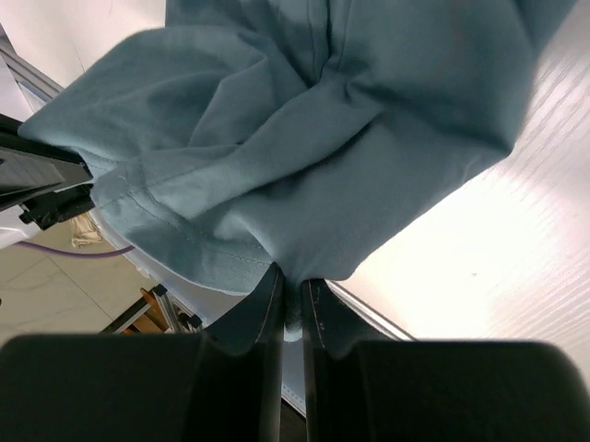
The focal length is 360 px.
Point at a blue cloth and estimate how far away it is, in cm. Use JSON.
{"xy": [289, 91], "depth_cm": 19.8}
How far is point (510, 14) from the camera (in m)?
0.150
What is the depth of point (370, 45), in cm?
18.9
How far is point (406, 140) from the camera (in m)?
0.177
